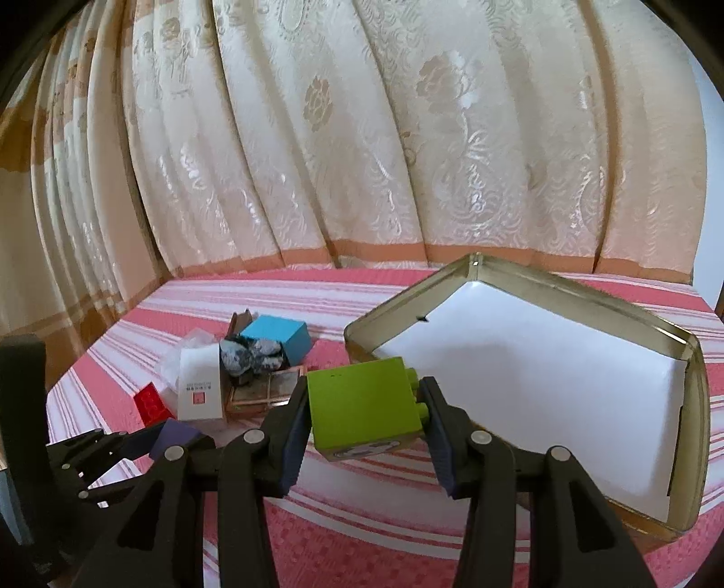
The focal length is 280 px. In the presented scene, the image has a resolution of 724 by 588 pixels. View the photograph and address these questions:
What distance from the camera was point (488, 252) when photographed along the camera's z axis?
1.204ft

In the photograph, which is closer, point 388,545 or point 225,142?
point 388,545

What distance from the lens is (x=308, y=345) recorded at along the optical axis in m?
0.29

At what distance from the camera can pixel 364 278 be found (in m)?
0.41

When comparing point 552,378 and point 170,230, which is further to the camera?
point 170,230

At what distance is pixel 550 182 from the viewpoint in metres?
0.28

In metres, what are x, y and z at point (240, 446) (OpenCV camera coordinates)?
(-0.037, 0.040, 0.070)

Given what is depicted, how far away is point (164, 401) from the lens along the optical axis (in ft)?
0.78

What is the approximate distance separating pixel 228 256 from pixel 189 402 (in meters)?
0.40

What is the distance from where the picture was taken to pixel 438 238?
384mm

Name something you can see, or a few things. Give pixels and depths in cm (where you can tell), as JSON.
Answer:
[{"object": "green plastic toy brick", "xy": [364, 410], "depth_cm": 9.4}, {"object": "open gold metal tin", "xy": [693, 407]}]

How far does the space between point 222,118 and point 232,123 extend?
21mm

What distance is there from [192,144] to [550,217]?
2.030 ft

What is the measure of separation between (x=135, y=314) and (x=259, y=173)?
423 mm

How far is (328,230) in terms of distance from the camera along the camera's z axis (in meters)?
0.45

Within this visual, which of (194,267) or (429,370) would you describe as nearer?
(429,370)

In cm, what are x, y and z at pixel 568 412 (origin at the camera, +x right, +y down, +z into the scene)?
(15.4, 7.6, 16.1)

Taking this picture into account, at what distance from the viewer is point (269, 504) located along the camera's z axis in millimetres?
147
